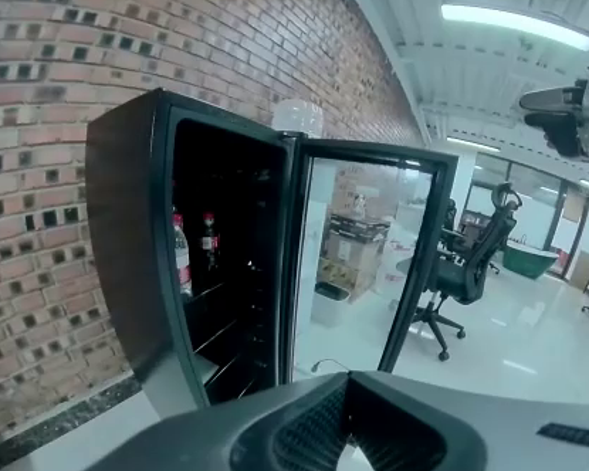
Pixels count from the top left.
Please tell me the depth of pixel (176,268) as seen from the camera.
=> ~33.6 centimeters.
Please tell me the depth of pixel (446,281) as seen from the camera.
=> ~105.7 centimeters.
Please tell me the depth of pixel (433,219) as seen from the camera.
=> ~36.3 centimeters.
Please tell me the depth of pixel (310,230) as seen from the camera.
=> ~59.0 centimeters.
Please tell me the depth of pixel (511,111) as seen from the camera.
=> ~226.0 centimeters.
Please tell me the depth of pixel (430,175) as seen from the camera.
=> ~36.9 centimeters.
